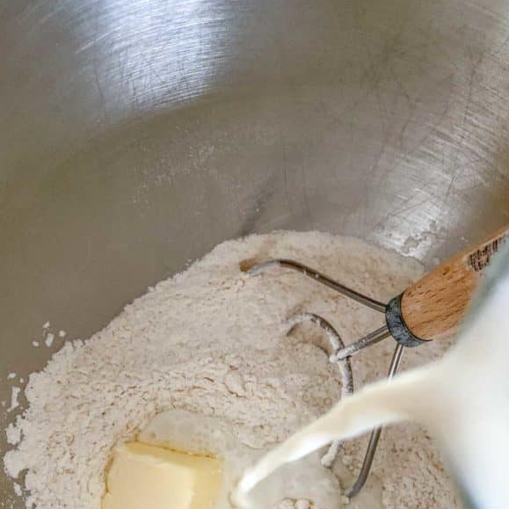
- is the camera less than 20 inches away from the wooden handle
Yes or no?
- yes
- depth of the butter cube
- 16.9 inches
- How far into the scene is pixel column 171, row 266, counting from the camera?
- 18.6 inches
- Does the gap between the lens and pixel column 351, row 28 exceed 10 inches? Yes or no?
- yes
- Determine whether pixel column 188, row 335 is positioned at a distance of less than 8 inches from the camera. Yes or no?
- no
- Depth reading at pixel column 321, row 354?
- 18.5 inches
- Please give distance of the butter cube near column 159, row 495 from the wooden handle near column 447, row 290.
- 5.4 inches
